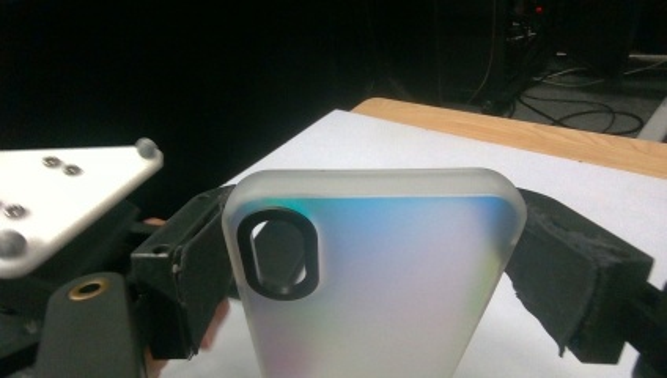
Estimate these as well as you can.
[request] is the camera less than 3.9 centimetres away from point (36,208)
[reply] No
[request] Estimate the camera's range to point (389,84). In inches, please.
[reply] About 60 inches from the camera.
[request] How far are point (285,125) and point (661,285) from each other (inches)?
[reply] Somewhere around 46 inches.
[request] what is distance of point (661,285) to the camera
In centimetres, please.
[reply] About 25 centimetres from the camera.
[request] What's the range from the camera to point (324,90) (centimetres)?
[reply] Roughly 142 centimetres.
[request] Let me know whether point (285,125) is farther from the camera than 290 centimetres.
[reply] No
